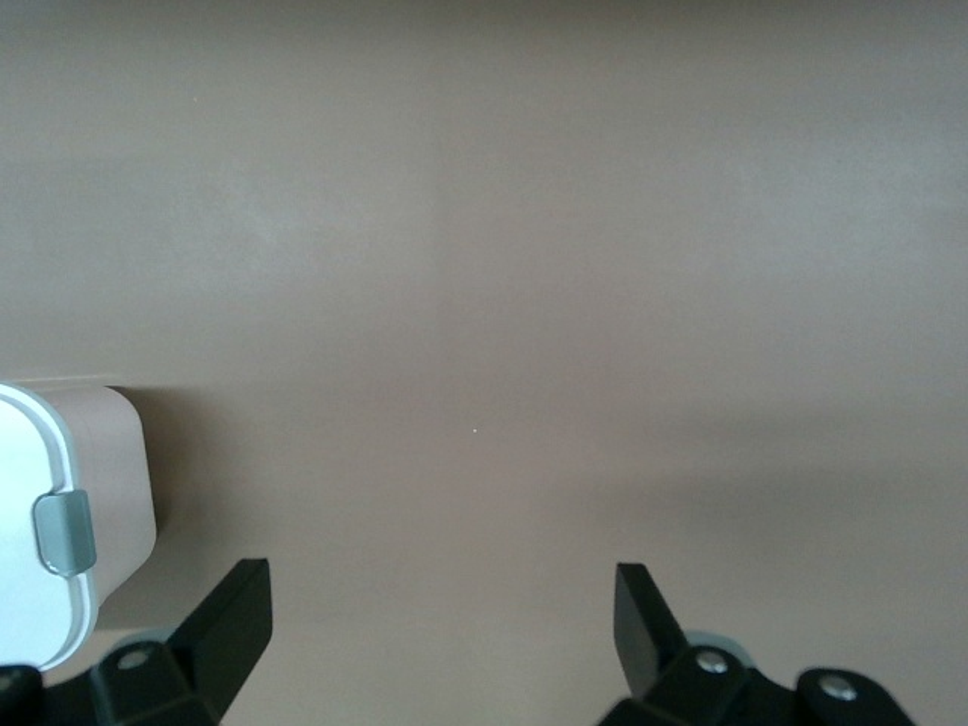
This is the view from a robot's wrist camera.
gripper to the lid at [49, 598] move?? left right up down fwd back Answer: left by 32.4cm / down by 15.1cm / forward by 27.0cm
